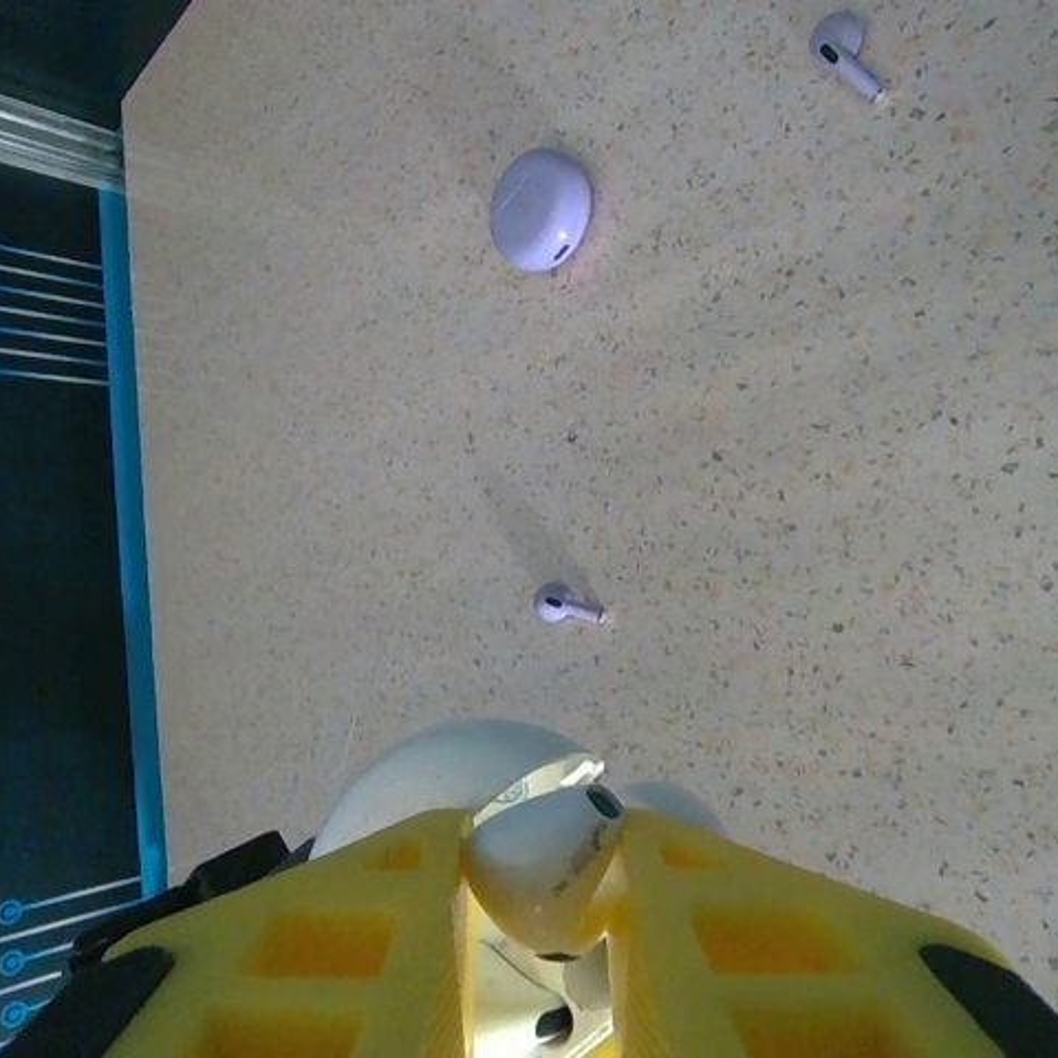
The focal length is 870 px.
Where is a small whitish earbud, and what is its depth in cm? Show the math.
Position in the image: (556, 605)
Endpoints: (534, 602), (589, 602)
Apparent size = 589 - 534 = 55 px
Real size ≈ 2.3 cm
Distance = focal length × real size / apparent size = 870 × 2.3 / 55 = 36.4 cm
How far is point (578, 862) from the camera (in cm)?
8.6
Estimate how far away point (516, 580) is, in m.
0.39
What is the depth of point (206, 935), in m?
0.07
